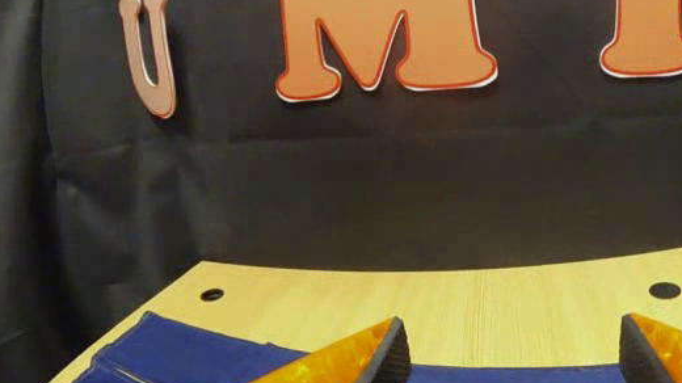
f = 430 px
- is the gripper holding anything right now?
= no, the fingers are open and there's nothing visible between them except the view of the table and the fabric.
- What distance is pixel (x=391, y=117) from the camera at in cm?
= 59.4
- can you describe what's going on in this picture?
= a light wooden table with dark round holes in it stands in front of a black cloth backdrop with orange cut-out letters on it. some dark blue fabric is spread along the near part of the table, and the orange and black gripper fingers poke in at the bottom.
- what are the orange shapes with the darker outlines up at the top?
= they look like big cut-out letters, with an m clearly visible in the middle.
